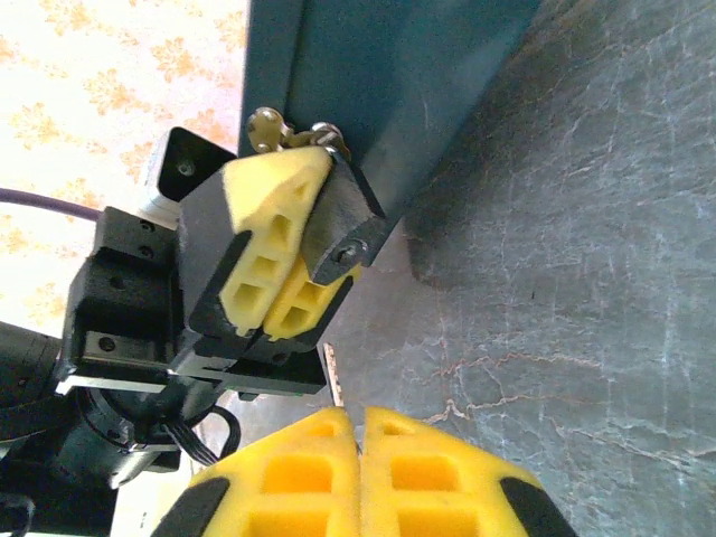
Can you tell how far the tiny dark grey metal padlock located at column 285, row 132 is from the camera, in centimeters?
~15.8 centimeters.

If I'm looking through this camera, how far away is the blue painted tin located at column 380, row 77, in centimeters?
~13.7 centimeters.

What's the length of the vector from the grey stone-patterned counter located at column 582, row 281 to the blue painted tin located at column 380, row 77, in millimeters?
~93 millimeters.

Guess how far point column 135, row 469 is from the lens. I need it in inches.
~8.0 inches.

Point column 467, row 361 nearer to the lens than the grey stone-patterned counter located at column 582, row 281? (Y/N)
N.

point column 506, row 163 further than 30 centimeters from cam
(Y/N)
N.

